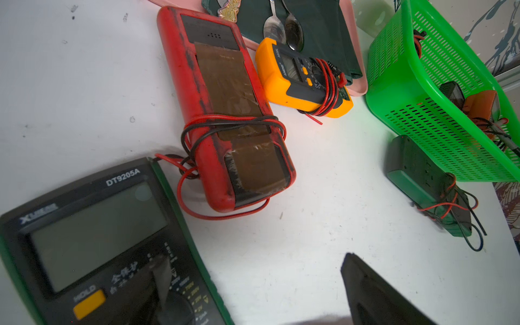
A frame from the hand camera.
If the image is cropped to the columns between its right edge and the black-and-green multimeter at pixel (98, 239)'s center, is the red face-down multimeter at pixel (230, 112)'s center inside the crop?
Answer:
yes
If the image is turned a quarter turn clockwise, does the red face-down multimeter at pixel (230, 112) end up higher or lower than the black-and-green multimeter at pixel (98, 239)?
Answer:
lower
